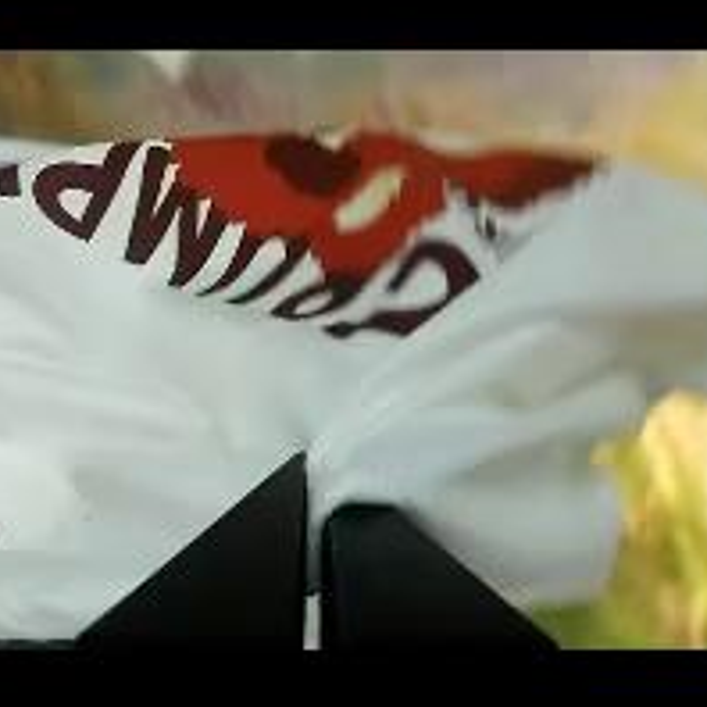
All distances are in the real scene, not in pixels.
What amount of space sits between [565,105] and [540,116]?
0.014 meters

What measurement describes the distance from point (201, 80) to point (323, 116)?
0.383ft

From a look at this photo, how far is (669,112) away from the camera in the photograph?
17.92 inches

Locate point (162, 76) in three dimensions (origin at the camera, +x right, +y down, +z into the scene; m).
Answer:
(-0.146, -0.211, 0.629)

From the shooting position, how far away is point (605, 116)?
470mm

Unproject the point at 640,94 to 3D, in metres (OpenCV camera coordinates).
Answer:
(0.156, -0.141, 0.465)

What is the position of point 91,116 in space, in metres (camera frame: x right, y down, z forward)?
(-0.211, -0.191, 0.659)

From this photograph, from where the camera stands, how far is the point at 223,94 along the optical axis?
60.0 cm

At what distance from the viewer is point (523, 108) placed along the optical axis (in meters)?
0.494

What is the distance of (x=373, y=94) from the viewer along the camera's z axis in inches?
21.37

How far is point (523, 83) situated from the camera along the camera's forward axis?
1.637 feet

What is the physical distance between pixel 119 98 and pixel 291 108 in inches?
6.50

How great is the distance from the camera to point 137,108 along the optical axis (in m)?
0.636

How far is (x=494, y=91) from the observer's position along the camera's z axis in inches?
19.89

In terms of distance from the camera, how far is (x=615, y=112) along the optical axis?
1.536 ft
